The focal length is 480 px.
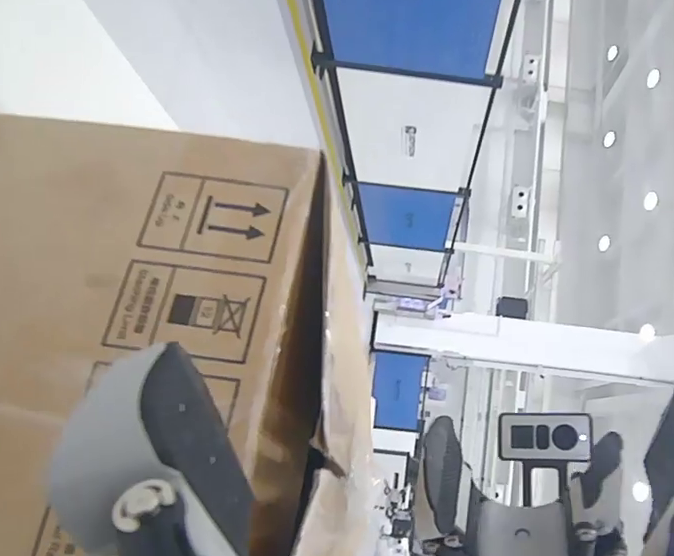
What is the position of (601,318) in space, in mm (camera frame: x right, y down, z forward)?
(3483, 488, 5862)

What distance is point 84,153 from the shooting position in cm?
18.5

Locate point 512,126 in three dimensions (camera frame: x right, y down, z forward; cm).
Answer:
(237.2, -207.8, 655.4)

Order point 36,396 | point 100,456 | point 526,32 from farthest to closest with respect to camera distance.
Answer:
point 526,32
point 36,396
point 100,456

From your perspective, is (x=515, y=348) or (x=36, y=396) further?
(x=515, y=348)

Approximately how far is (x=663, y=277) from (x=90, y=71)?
6008 mm

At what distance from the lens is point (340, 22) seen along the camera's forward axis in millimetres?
2859

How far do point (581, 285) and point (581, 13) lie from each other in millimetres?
3914

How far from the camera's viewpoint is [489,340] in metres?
5.810

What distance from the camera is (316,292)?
18.2 cm

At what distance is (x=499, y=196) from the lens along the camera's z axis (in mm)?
6488

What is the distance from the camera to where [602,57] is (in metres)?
6.638

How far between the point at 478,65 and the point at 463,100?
32.1cm

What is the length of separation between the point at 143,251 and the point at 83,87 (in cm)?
18.5

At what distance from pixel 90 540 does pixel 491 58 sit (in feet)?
10.613

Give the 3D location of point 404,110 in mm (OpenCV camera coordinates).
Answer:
(463, -1132, 3415)

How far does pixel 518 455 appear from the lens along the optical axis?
11.92 inches

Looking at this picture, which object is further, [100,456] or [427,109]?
[427,109]

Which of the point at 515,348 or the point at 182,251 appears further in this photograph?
the point at 515,348

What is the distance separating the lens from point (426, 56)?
2.919m

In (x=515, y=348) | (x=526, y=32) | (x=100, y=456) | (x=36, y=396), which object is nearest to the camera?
(x=100, y=456)

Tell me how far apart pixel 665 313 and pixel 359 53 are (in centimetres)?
424.7

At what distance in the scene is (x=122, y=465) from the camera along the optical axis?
0.269 feet
